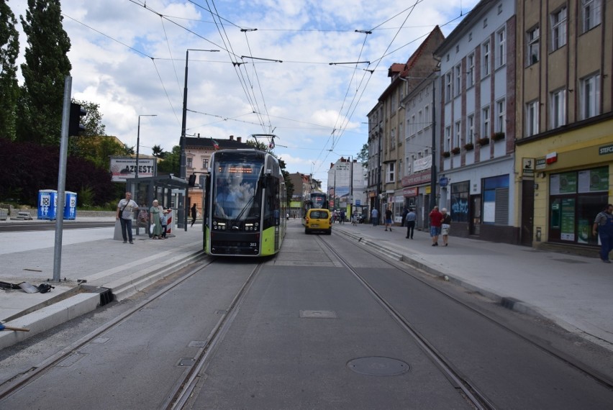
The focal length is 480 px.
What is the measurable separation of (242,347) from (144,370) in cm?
121

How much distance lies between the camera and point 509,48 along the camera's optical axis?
22.1 m

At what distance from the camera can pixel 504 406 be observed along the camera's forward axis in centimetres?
402

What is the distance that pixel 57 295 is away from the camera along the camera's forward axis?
7293 millimetres

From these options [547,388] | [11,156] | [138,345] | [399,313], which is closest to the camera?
[547,388]

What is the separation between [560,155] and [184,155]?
15.6 meters

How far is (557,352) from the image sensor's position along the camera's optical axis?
5695 millimetres

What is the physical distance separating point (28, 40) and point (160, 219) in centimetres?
3847

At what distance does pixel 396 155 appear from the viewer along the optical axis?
148 ft

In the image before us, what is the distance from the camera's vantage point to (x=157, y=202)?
19.1 metres

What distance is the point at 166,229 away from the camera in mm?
20641

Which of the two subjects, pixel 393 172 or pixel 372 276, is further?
pixel 393 172

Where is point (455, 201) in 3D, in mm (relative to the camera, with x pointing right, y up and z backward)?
(8896, 194, -28844)

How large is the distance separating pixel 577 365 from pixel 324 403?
3.02 m

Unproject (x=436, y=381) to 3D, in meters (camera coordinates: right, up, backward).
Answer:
(1.23, -1.67, -4.56)

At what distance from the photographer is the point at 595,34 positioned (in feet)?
52.0

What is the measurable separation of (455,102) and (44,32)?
40.6m

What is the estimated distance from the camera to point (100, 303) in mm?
7699

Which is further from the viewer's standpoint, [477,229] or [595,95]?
[477,229]

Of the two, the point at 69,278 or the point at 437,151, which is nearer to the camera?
the point at 69,278

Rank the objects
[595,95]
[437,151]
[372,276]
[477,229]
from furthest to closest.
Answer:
1. [437,151]
2. [477,229]
3. [595,95]
4. [372,276]

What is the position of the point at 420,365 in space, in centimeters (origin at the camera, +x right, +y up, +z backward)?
(119, -168, -504)

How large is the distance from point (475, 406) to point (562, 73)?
17155 millimetres
